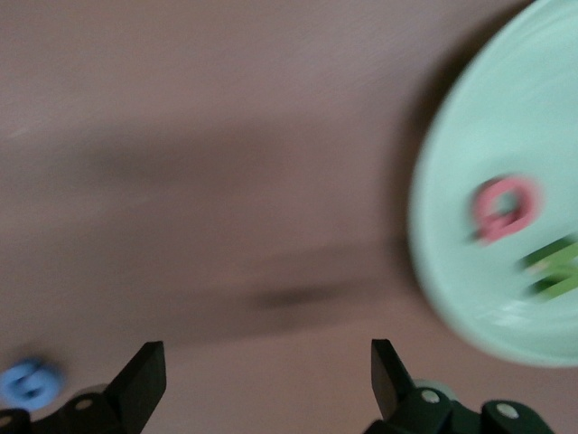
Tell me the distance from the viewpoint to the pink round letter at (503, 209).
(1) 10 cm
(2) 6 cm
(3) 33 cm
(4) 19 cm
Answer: (4)
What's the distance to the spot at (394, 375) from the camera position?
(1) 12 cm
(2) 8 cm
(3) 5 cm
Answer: (1)
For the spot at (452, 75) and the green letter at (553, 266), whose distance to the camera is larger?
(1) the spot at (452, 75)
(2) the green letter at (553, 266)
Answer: (2)
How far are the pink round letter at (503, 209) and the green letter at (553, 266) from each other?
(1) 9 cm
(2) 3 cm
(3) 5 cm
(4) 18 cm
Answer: (3)
